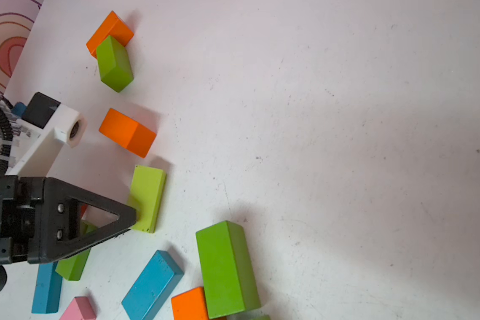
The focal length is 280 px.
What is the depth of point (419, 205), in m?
0.181
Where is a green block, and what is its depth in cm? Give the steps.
Position in the image: (231, 288)
Opposite edges: (202, 273), (250, 262)
Size in pixels = √((250 - 202)² + (273 - 262)²) = 49 px
True size ≈ 3.7 cm
Depth = focal length · true size / size in pixels = 280 · 3.7 / 49 = 21.1 cm
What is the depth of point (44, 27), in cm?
58.1
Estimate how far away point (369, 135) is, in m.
0.207
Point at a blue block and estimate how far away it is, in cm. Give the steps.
Position in the image: (160, 275)
Opposite edges: (130, 319), (172, 259)
Size in pixels = √((172 - 130)² + (319 - 259)²) = 73 px
True size ≈ 6.4 cm
Depth = focal length · true size / size in pixels = 280 · 6.4 / 73 = 24.5 cm
